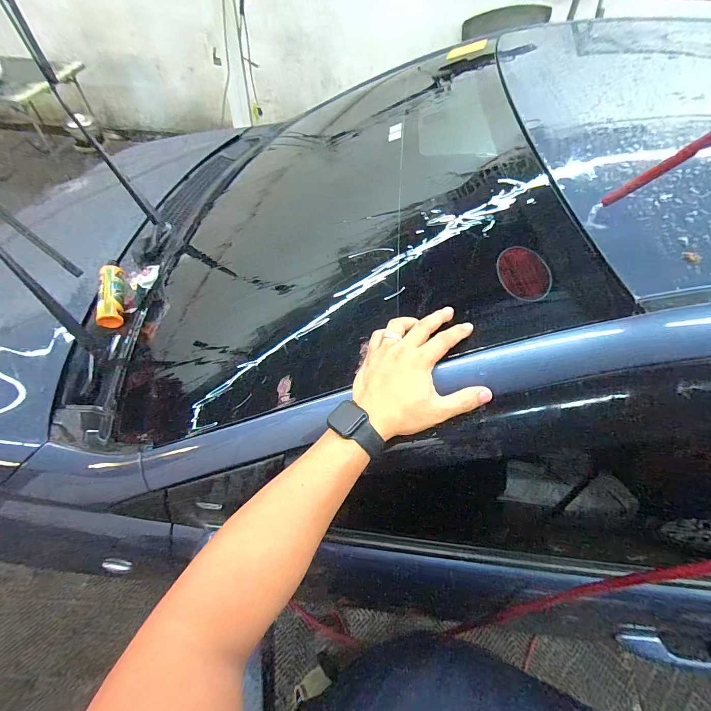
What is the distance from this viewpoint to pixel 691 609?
629 millimetres

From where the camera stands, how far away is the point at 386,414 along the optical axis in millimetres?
370

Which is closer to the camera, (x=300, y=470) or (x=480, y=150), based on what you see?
(x=300, y=470)

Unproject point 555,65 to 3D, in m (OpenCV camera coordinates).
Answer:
(0.413, -0.598, 0.703)

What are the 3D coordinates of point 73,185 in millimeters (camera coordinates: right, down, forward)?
(-1264, -760, 1526)

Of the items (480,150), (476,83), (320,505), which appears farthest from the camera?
(476,83)

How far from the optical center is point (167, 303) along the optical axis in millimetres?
905

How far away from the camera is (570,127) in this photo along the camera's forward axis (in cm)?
54.5

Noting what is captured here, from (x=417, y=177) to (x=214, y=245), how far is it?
1.314 m

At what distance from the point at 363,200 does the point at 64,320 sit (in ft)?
6.634

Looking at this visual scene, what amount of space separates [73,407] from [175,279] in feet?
1.411

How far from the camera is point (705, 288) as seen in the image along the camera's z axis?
1.187 ft

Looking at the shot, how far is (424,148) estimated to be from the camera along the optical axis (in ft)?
2.154

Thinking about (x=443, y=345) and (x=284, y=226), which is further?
(x=284, y=226)

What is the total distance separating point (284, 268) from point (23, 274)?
131.8 centimetres

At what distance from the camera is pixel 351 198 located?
2300 millimetres

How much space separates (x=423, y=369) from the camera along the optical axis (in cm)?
37.3

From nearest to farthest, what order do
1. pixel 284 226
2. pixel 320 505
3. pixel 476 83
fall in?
pixel 320 505 < pixel 476 83 < pixel 284 226

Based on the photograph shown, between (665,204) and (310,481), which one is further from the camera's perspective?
(665,204)

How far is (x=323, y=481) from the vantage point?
0.333 metres

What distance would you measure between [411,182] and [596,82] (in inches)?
14.96

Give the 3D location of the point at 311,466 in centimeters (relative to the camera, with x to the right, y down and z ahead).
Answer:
(-4.5, 11.3, 34.7)

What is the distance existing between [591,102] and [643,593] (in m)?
0.917
